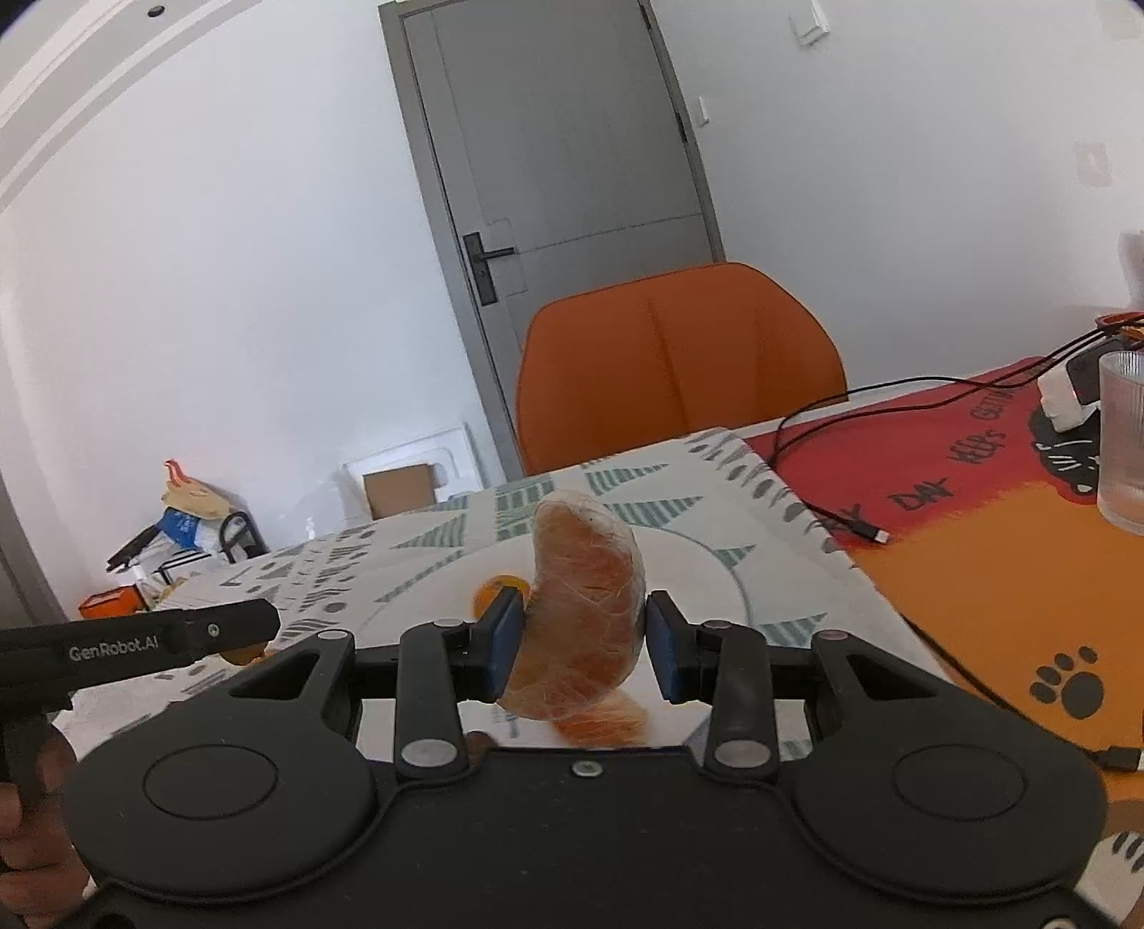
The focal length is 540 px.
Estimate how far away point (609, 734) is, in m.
0.197
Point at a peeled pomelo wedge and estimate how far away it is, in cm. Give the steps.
Position in the image: (581, 643)
Edges: (529, 600), (640, 622)
Span in pixels = sqrt((640 - 529)**2 + (622 - 600)**2) = 113 px
Physical span ~ 2.8 cm
Depth = focal length * physical span / span in pixels = 540 * 2.8 / 113 = 13.4 cm
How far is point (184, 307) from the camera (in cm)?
144.1
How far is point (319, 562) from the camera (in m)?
0.469
